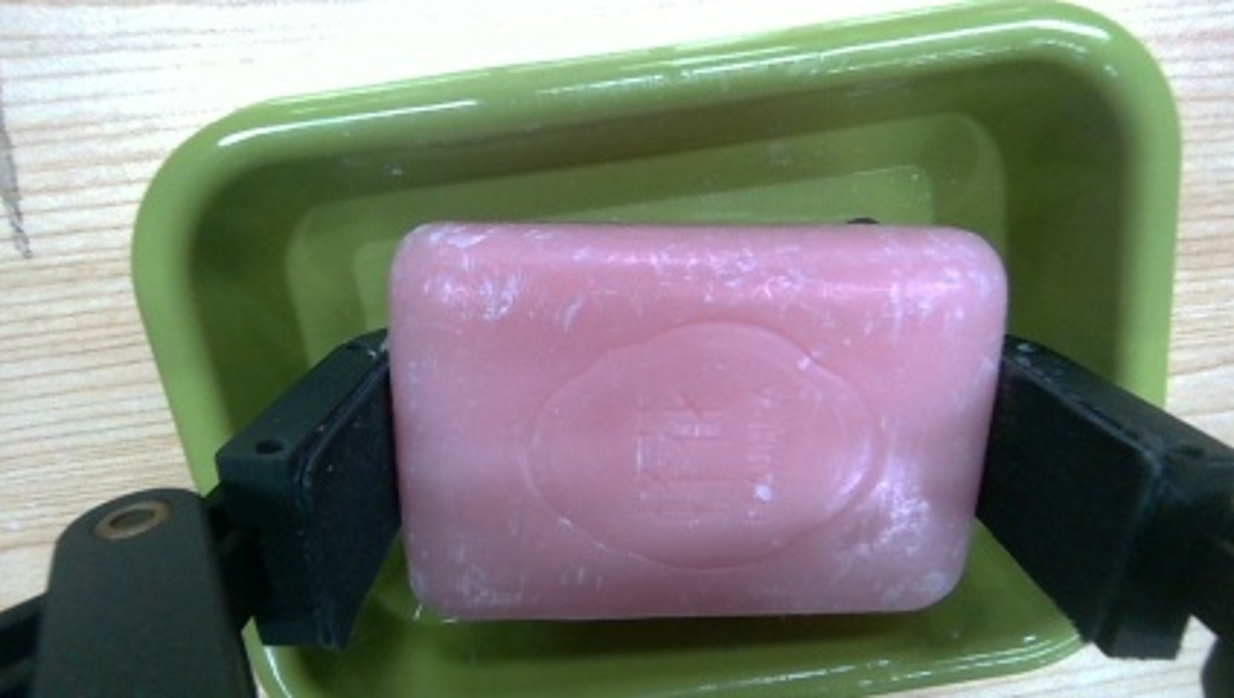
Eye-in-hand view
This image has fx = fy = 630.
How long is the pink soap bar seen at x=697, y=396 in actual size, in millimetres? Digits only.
69

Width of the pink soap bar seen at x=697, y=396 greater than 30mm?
yes

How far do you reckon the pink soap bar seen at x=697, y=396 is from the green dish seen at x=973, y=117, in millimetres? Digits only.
63

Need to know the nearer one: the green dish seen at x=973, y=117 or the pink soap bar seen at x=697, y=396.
pink soap bar

